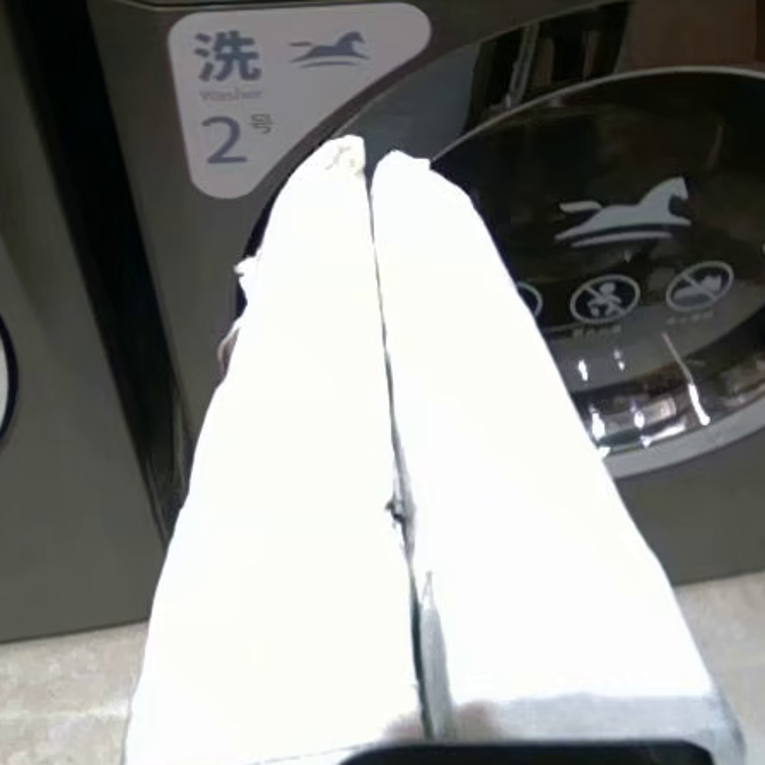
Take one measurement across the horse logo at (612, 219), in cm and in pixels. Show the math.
True span ≈ 8.0 cm
Edge pixels: (559, 232), (672, 206)
Apparent span = √((672 - 559)² + (232 - 206)²) = 116 px
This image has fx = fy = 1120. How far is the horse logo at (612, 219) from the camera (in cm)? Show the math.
Depth = focal length · true span / apparent span = 1120 · 8.0 / 116 = 77.2 cm
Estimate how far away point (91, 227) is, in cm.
82.4
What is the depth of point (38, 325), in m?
0.84
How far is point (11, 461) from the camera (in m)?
0.97
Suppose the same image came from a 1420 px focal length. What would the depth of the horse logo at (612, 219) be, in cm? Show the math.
Depth = focal length · true span / apparent span = 1420 · 8.0 / 116 = 97.9 cm
